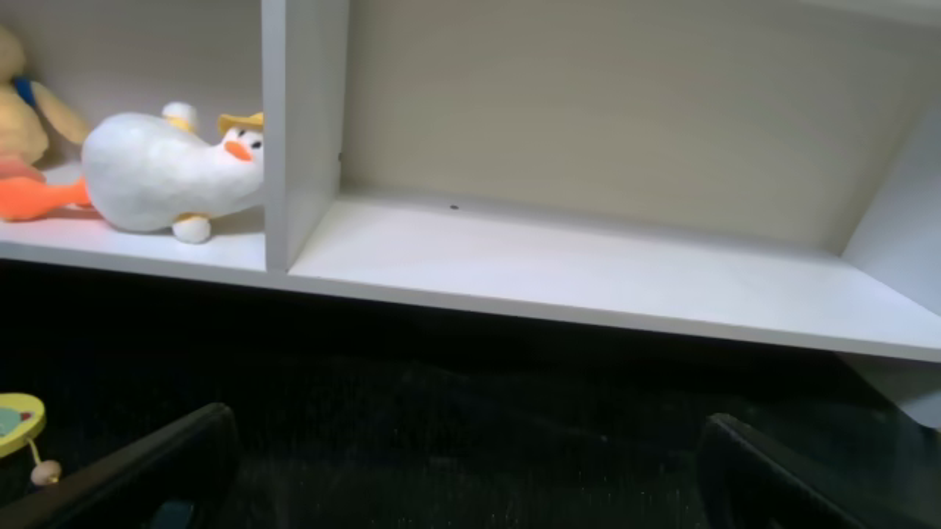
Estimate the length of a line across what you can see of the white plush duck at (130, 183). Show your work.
Actual span: about 8.1 cm
Opposite edges: (125, 230), (140, 113)
Span in the image = sqrt((140 - 125)^2 + (230 - 113)^2) = 118 px
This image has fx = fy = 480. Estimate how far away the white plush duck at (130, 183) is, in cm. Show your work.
Distance from the camera = focal length * actual span / span in the image = 480 * 8.1 / 118 = 32.9 cm
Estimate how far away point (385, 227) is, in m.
0.42
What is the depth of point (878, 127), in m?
0.52
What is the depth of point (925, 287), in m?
0.47
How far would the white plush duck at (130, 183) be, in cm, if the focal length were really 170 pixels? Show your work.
Distance from the camera = focal length * actual span / span in the image = 170 * 8.1 / 118 = 11.7 cm
